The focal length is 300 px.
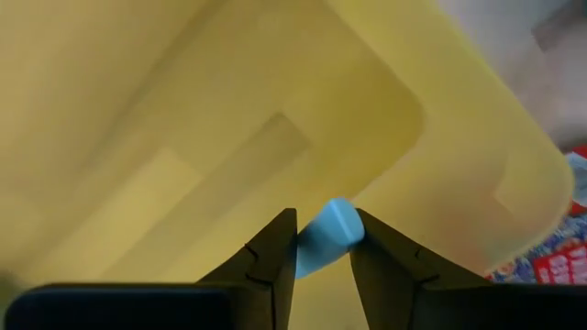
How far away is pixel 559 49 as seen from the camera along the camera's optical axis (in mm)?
119

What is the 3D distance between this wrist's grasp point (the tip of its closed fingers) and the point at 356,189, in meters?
0.045

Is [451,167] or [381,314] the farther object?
[451,167]

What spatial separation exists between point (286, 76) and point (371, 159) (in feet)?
0.182

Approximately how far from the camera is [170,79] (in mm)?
127

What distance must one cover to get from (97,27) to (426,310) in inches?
5.79

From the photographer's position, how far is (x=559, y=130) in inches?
5.27

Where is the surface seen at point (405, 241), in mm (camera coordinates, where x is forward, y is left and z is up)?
(77, -29, -19)

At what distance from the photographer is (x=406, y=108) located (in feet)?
0.428

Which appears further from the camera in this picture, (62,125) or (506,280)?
(62,125)

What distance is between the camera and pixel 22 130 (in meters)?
0.139

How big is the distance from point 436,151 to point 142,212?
152 mm

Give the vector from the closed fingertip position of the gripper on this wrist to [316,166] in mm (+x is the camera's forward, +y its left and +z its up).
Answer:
(34, 0, 20)

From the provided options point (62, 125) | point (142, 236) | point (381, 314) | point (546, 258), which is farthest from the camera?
point (142, 236)

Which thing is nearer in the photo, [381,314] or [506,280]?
[381,314]

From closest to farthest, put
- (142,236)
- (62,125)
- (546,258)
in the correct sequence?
(546,258) → (62,125) → (142,236)

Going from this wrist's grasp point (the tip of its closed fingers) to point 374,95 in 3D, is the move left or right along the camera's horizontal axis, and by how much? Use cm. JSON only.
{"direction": "right", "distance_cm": 2.4}

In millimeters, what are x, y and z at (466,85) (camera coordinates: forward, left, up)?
(125, -72, 35)

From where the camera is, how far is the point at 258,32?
0.386ft

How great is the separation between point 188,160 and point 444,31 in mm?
125

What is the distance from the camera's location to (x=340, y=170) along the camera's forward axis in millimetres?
144

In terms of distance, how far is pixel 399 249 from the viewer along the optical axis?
0.236ft

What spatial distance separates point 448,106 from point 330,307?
0.137m

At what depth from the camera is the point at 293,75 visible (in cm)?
12.5

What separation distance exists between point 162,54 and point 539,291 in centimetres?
13.6

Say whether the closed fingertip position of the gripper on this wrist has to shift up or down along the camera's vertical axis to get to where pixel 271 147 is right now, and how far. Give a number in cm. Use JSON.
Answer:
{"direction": "up", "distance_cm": 2.9}

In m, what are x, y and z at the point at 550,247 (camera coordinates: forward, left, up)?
(0.109, -0.094, -0.030)
